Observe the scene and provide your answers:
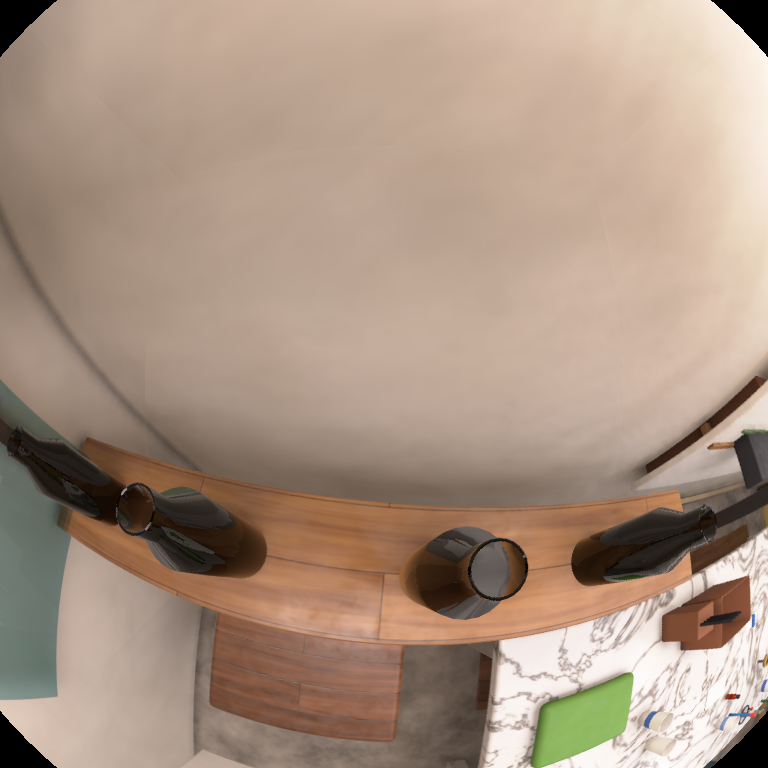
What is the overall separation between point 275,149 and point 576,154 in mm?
294

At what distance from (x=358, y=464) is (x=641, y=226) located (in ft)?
2.697

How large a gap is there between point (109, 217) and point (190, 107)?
8.36 inches

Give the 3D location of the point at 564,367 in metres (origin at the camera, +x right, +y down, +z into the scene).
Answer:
(0.299, -0.027, 0.442)

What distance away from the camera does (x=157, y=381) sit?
0.581m

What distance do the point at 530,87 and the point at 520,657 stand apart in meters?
0.990

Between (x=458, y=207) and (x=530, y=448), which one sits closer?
(x=458, y=207)

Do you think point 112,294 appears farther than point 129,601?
No

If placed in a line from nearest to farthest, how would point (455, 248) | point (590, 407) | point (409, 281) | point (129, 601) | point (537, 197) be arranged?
point (537, 197) → point (455, 248) → point (409, 281) → point (590, 407) → point (129, 601)

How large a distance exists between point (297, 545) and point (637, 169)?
0.708m

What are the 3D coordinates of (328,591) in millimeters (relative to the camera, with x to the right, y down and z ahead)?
(-92, 343, 416)

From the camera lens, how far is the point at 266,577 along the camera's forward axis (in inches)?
16.48

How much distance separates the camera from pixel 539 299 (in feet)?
1.133

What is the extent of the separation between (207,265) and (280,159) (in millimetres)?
181

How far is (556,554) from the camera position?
0.455 metres

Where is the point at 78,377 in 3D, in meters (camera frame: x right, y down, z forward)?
(-0.791, -0.017, 0.503)

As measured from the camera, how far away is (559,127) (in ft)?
0.576

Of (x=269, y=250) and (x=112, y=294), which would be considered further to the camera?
(x=112, y=294)

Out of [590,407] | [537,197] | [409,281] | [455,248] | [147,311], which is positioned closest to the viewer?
[537,197]

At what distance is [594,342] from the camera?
38.9 cm

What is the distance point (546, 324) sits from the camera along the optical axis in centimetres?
37.7

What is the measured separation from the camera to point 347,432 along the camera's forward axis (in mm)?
678

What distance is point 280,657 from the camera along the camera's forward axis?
0.556 metres
